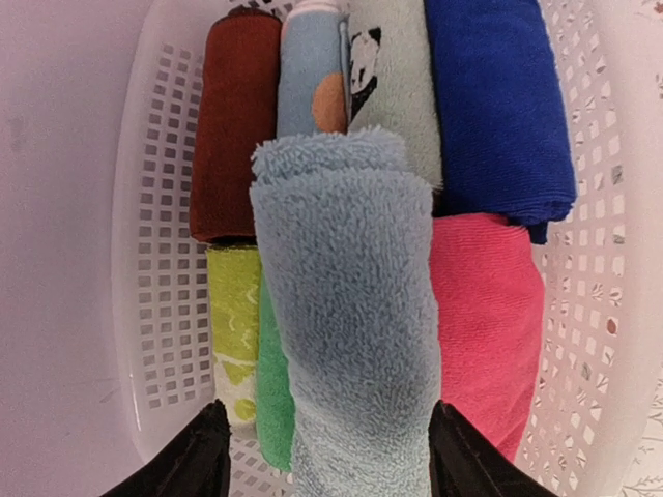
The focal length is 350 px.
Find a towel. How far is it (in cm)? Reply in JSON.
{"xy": [344, 228], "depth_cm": 10.0}
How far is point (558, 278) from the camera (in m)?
0.141
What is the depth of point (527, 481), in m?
0.051
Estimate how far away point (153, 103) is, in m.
0.198
